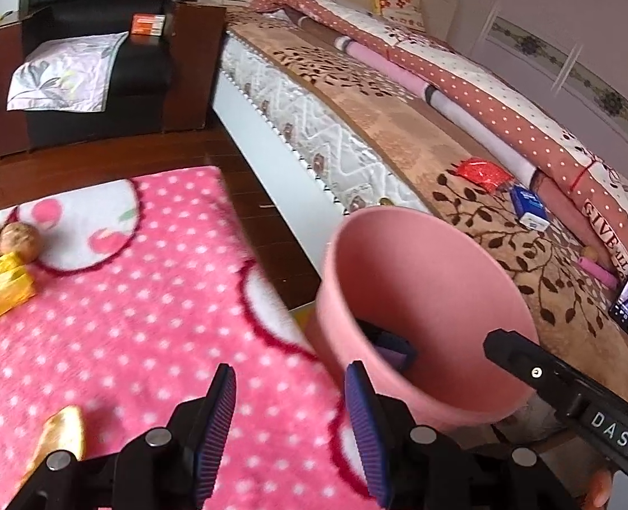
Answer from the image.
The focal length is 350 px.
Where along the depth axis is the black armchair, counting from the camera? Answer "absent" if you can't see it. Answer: 975 mm
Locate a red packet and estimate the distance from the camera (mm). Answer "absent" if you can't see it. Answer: (x=483, y=172), 498 mm
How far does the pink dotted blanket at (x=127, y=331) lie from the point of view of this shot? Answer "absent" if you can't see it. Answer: 199 mm
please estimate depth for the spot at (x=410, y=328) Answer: 431 mm
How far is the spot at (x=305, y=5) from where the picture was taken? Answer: 1072 mm
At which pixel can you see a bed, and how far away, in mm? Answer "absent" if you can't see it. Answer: (x=407, y=117), 639 mm
